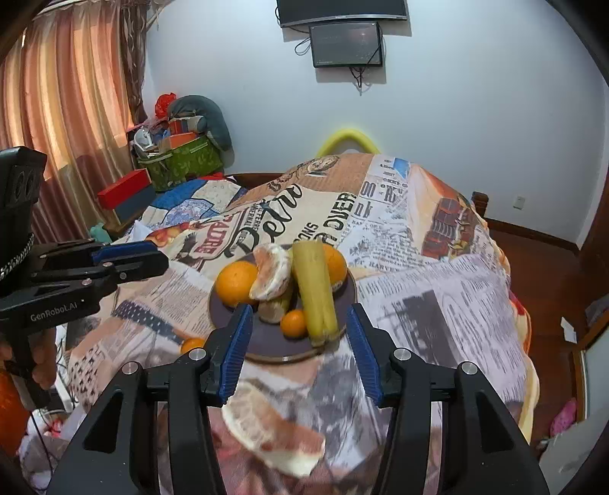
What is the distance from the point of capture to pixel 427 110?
40.26 inches

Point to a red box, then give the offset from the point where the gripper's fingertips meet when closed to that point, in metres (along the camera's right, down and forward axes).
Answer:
[124, 192], offset (-0.845, -0.332, 0.765)

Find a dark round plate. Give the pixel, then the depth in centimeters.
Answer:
(267, 345), 25.5 centimeters

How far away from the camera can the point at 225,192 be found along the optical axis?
3.328ft

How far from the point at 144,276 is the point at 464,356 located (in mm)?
342

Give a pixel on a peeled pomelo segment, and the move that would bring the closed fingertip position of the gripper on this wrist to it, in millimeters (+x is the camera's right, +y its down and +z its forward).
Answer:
(271,274), offset (-31, -11, 142)

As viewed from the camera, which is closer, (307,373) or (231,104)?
(307,373)

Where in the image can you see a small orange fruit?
(192,345)

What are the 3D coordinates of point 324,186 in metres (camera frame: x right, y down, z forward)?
(0.065, -0.163, 0.561)

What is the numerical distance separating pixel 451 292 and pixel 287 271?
0.777ft

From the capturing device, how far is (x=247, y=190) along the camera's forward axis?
1048mm

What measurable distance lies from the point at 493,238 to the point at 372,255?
1.475 m

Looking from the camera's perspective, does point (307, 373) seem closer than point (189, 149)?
Yes

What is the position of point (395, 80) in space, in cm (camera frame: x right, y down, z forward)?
(55.5, -97.1, 98.6)

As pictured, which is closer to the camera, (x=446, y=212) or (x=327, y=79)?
(x=446, y=212)

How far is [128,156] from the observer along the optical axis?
1.415m

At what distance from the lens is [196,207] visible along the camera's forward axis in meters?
0.951

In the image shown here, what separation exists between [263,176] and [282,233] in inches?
25.09

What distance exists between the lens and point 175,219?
0.890 meters

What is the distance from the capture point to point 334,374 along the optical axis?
218 mm

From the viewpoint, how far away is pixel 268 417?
0.177 metres

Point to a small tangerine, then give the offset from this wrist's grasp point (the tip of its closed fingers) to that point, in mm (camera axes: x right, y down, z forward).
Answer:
[294, 324], offset (-5, 41, 120)
